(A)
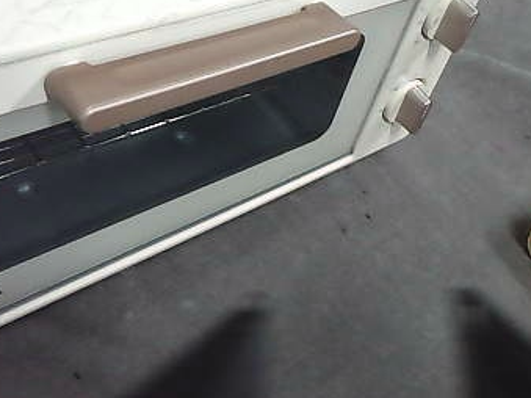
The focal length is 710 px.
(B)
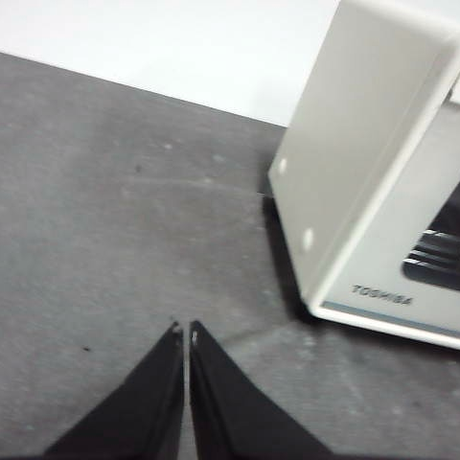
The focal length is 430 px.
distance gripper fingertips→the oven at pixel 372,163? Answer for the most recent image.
174 millimetres.
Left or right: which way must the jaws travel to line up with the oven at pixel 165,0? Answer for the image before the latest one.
Left.
